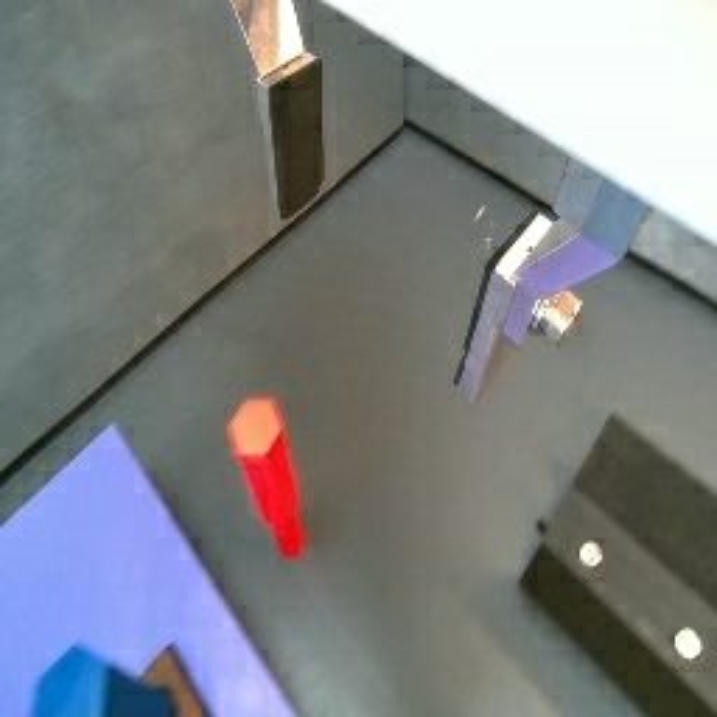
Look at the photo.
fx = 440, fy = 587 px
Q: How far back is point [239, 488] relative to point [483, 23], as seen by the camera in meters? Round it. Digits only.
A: 0.21
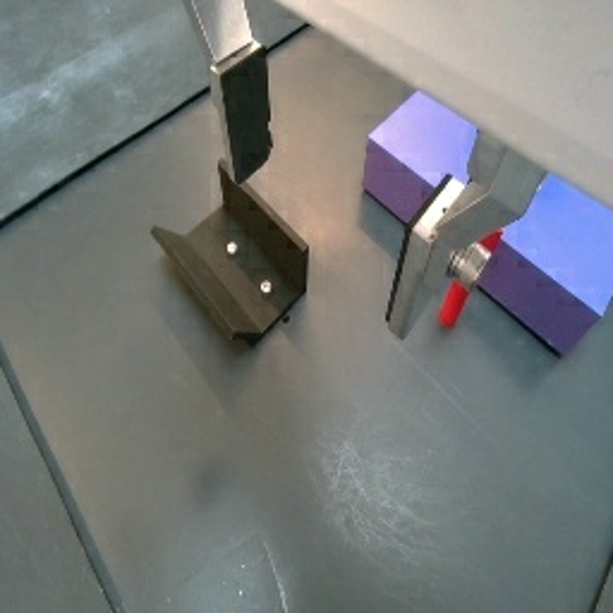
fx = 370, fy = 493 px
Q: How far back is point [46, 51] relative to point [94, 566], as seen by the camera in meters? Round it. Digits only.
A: 0.14
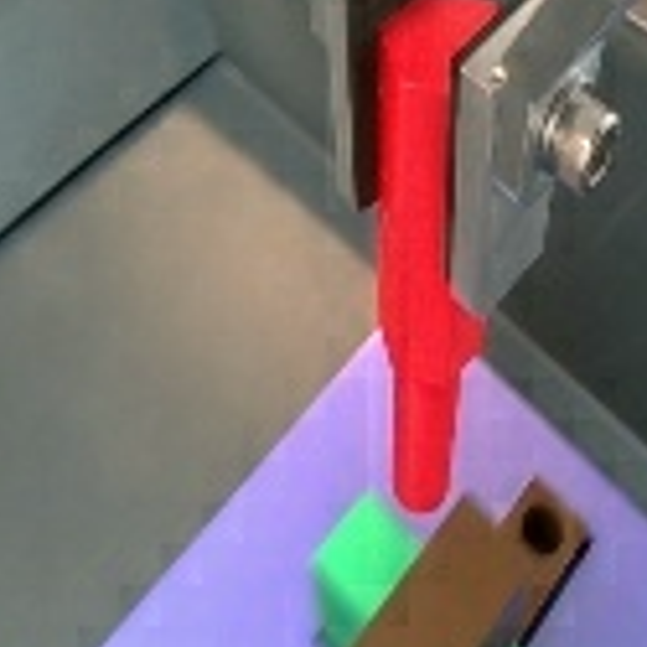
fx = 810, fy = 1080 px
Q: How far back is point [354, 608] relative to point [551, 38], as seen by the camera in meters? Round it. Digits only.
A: 0.18
